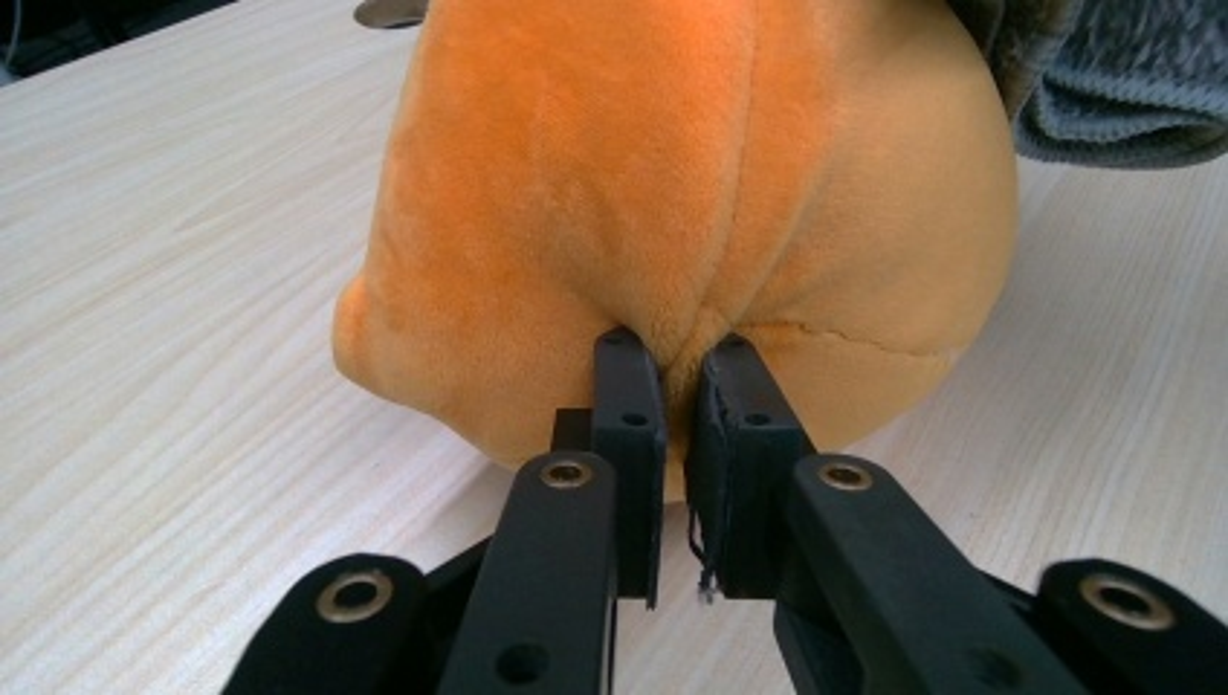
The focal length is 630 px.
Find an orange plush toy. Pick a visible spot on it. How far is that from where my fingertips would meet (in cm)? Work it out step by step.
Where the fingertips would meet: at (667, 389), depth: about 11.4 cm
Orange plush toy: at (682, 204), depth: about 10.0 cm
Forward = object depth - fingertip depth = 10.0 - 11.4 = -1.4 cm
Right of the fingertips: about 0.1 cm
Down from the fingertips: about -3.0 cm
Straight-line distance = sqrt(forward^2 + right^2 + down^2) = sqrt((-1.4)^2 + 0.1^2 + (-3.0)^2) = 3.3 cm
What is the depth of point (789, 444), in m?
0.078
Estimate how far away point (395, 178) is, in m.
0.102
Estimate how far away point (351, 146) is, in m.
0.267
